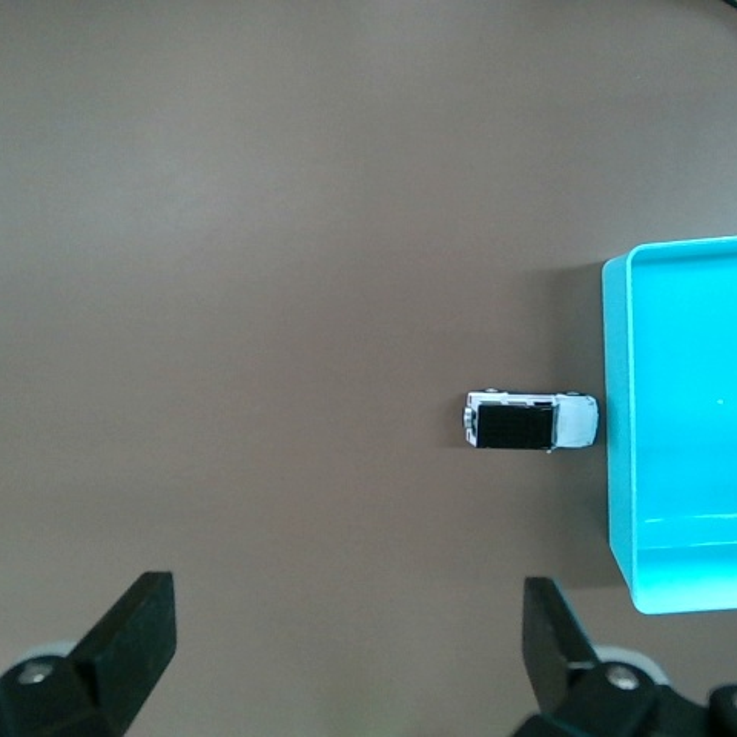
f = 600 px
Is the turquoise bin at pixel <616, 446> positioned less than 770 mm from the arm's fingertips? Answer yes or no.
Yes.
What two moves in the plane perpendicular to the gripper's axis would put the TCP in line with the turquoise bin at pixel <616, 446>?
220 mm right / 54 mm down.
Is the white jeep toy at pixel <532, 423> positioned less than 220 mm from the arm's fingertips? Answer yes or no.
No.
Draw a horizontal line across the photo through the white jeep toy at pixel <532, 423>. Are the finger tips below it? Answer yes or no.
Yes.
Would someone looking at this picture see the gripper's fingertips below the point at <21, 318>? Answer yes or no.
Yes.
